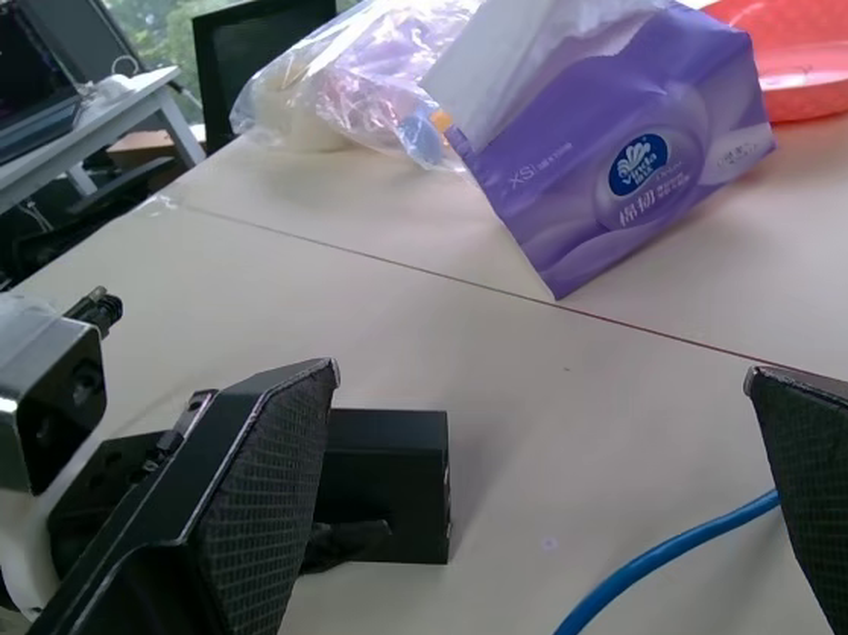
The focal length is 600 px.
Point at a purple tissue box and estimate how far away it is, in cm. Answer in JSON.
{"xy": [632, 135], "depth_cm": 25.6}
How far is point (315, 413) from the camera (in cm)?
9.1
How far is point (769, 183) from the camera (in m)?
0.292
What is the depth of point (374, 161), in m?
0.464
